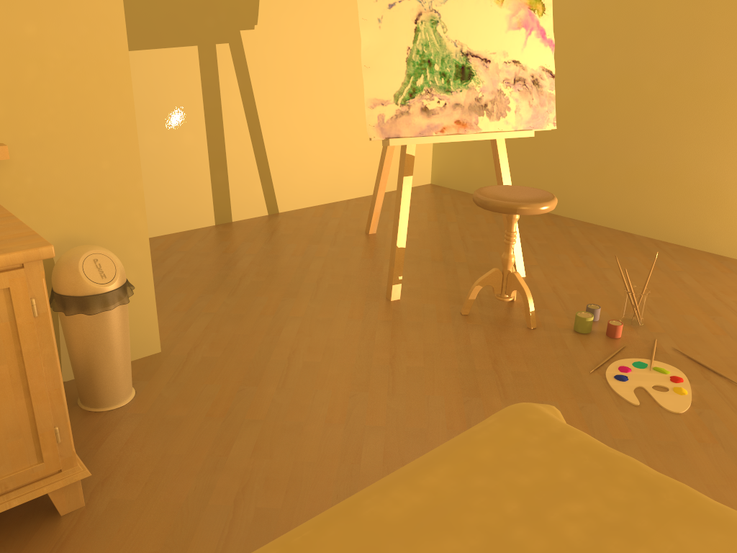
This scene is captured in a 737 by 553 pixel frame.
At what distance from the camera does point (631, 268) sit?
3472 mm

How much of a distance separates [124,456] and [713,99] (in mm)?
3472

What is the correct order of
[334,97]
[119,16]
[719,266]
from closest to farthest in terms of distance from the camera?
[119,16] → [719,266] → [334,97]

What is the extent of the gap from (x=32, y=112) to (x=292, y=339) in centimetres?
123

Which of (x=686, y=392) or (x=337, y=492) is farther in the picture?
(x=686, y=392)

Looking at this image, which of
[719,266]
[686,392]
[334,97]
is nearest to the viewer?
[686,392]

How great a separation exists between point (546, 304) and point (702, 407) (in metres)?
0.92

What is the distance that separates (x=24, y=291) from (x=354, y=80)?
136 inches

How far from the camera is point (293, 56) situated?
410 centimetres

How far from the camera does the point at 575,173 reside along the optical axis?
169 inches

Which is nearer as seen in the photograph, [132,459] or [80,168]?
[132,459]

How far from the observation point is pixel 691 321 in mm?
2836

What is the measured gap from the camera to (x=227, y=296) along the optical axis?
2995 mm

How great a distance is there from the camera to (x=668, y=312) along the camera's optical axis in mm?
2918

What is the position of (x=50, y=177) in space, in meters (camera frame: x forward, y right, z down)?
(2.03, -1.01, -0.31)

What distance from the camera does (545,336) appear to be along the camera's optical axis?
266cm

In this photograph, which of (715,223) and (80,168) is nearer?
(80,168)

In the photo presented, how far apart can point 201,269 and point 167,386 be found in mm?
1173

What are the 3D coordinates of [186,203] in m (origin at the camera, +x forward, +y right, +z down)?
(3.89, -1.11, -0.45)

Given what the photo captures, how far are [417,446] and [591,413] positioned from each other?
0.63 meters

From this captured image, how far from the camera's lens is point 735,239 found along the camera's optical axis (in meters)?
3.63

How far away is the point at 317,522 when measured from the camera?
1.05 m

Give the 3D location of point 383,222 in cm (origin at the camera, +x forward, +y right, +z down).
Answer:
(419, 10, -35)
